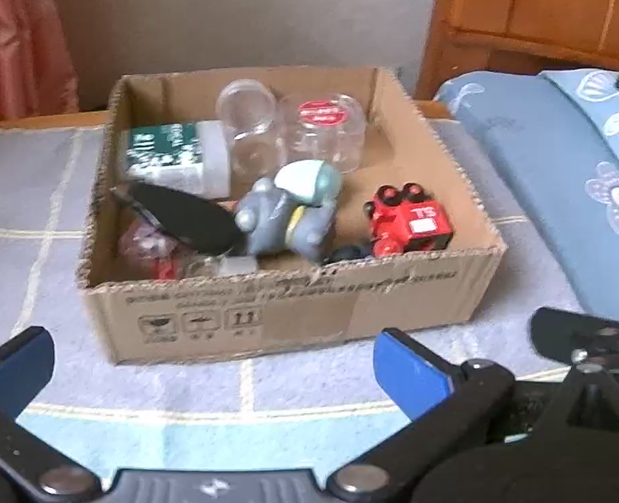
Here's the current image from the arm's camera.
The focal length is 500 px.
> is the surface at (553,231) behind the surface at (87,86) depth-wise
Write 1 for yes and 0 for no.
0
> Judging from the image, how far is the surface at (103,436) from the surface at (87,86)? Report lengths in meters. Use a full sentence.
The distance separating the surface at (103,436) and the surface at (87,86) is roughly 0.882 m.
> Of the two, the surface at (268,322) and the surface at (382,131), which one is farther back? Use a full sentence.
Between the surface at (268,322) and the surface at (382,131), the more distant from the lens is the surface at (382,131).
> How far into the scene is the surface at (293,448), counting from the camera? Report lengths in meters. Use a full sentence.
Seen from the camera, the surface at (293,448) lies at a depth of 0.280 m.
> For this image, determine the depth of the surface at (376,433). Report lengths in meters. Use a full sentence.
The surface at (376,433) has a depth from the camera of 0.292 m.
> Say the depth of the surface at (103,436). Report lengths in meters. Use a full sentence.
The surface at (103,436) appears at a camera distance of 0.264 m.
